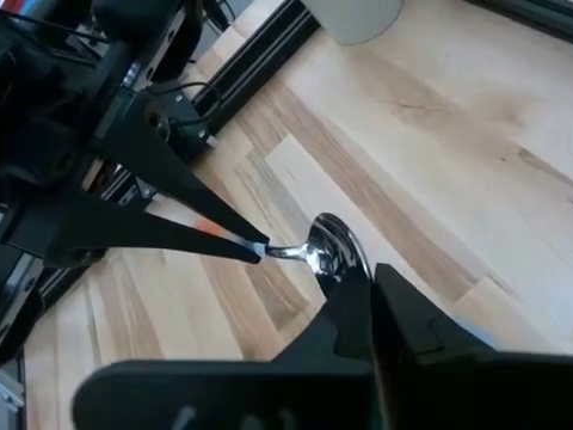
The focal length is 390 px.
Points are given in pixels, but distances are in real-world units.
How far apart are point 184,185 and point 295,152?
0.28m

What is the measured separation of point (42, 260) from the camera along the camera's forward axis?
5.94 inches

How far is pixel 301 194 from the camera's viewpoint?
411 mm

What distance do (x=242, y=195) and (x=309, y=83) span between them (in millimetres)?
160

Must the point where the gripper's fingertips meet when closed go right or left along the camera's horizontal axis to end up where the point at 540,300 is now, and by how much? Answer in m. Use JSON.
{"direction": "right", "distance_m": 0.152}

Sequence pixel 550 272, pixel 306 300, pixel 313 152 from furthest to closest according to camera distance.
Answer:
pixel 313 152
pixel 306 300
pixel 550 272

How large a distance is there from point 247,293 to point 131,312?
18.2 centimetres

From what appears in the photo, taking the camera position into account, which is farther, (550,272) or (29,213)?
(550,272)

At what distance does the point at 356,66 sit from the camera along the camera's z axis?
44.0cm

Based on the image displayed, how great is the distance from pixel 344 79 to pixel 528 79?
196 mm

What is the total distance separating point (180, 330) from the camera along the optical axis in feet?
1.42

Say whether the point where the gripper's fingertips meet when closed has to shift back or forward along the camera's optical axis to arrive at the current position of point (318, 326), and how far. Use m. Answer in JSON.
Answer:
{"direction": "back", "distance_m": 0.038}

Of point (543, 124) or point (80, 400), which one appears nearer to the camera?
point (80, 400)

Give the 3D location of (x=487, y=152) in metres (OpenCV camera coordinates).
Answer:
(0.169, -0.053, 0.308)

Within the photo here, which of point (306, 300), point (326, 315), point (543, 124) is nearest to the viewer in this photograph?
point (326, 315)

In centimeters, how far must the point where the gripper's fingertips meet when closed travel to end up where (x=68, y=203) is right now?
11.5

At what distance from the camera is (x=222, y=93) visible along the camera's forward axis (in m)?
0.55

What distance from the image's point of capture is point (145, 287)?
19.65 inches

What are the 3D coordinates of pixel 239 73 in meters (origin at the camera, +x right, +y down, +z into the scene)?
(-0.064, -0.197, 0.548)

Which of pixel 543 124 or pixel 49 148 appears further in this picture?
pixel 543 124

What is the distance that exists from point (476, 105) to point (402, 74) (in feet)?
0.31

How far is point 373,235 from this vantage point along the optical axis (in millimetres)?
342

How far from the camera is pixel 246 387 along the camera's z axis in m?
0.04

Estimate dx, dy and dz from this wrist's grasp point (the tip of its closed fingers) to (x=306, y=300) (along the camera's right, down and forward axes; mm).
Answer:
(-3, 59, 249)

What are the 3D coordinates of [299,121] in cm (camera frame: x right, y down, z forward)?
(1.6, -11.1, 45.9)

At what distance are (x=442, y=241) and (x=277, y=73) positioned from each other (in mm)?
332

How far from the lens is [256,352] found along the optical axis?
36.6cm
